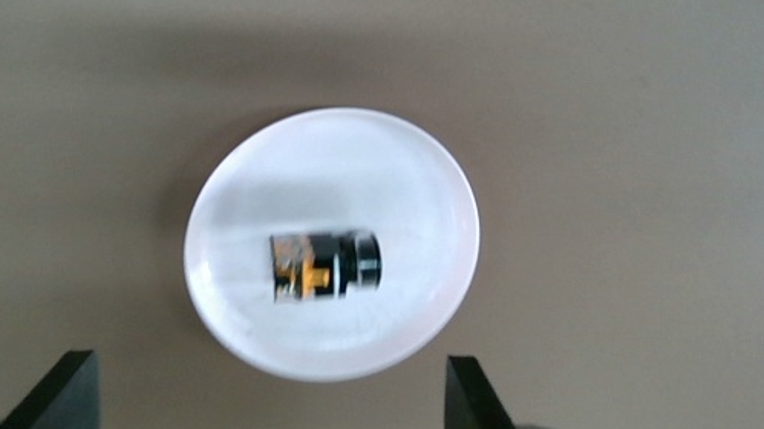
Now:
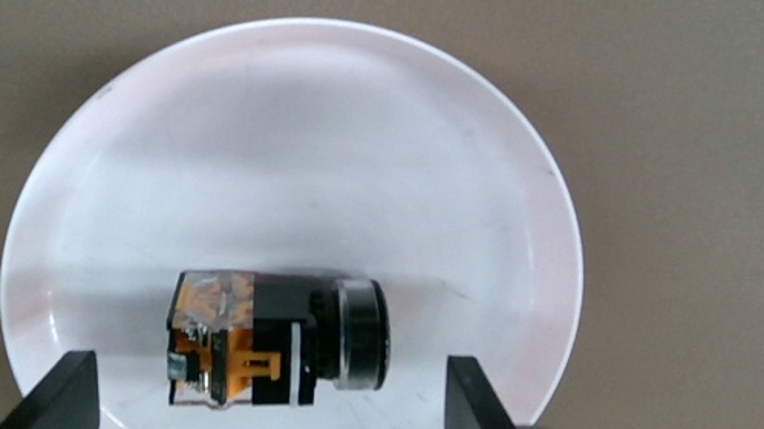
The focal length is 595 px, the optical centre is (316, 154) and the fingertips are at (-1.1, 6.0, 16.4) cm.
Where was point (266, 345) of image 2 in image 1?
[321, 267]
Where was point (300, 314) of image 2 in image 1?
[337, 252]
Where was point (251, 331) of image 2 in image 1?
[314, 263]
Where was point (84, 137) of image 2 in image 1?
[226, 168]
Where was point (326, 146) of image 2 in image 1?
[344, 164]
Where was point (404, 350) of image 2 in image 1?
[389, 268]
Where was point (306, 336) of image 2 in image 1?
[341, 260]
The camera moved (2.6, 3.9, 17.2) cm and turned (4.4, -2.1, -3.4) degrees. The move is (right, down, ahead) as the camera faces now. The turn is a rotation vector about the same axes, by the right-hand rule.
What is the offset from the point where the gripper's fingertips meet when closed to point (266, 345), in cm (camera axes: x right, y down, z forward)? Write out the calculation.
In image 1: (321, 267)
Lens distortion: small
With the camera's turn undone = (321, 267) rotated by (-4.4, 2.1, 3.4) degrees = (335, 316)
Parallax in x = 335 - 266 = 69 px
Pixels from centre = 335 - 316 = 19 px
Depth = (focal length · move right - pixels from centre · move ahead) / parallax = (595 · 2.6 - 19 · 17.2) / 69 = (1547 - 326.8) / 69 = 1220.2 / 69 = 17.7 cm
Right of the camera = (x - centre x) · depth / focal length = (266 - 316) · 17.7 / 595 = -1.5 cm
Down from the camera = (y - centre y) · depth / focal length = (345 - 154) · 17.7 / 595 = 5.7 cm
From the fingertips = (right, down, depth) - fingertips = (-1.5, 5.7, 17.7) - (-1.1, 6.0, 16.4) = (-0.4, -0.3, 1.3) cm
If I closed now, would that point be between the fingertips? maybe
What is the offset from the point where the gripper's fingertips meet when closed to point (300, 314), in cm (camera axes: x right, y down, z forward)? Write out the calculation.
In image 1: (337, 252)
Lens distortion: small
With the camera's turn undone = (337, 252) rotated by (-4.4, 2.1, 3.4) degrees = (352, 302)
Parallax in x = 352 - 300 = 52 px
Pixels from centre = 352 - 316 = 36 px
Depth = (focal length · move right - pixels from centre · move ahead) / parallax = (595 · 2.6 - 36 · 17.2) / 52 = (1547 - 619.2) / 52 = 927.8 / 52 = 17.8 cm
Right of the camera = (x - centre x) · depth / focal length = (300 - 316) · 17.8 / 595 = -0.5 cm
Down from the camera = (y - centre y) · depth / focal length = (314 - 154) · 17.8 / 595 = 4.8 cm
From the fingertips = (right, down, depth) - fingertips = (-0.5, 4.8, 17.8) - (-1.1, 6.0, 16.4) = (0.6, -1.2, 1.4) cm
If I closed now, would that point be between the fingertips? no
